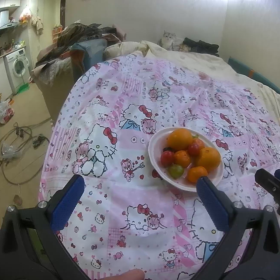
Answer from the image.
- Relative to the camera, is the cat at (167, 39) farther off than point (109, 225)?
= yes
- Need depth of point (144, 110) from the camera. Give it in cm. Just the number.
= 41.5
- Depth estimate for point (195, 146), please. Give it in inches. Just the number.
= 11.1
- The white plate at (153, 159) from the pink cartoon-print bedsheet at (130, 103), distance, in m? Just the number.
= 0.235
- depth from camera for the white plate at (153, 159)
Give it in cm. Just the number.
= 28.1
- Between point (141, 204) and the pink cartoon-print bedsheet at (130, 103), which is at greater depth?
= pink cartoon-print bedsheet at (130, 103)
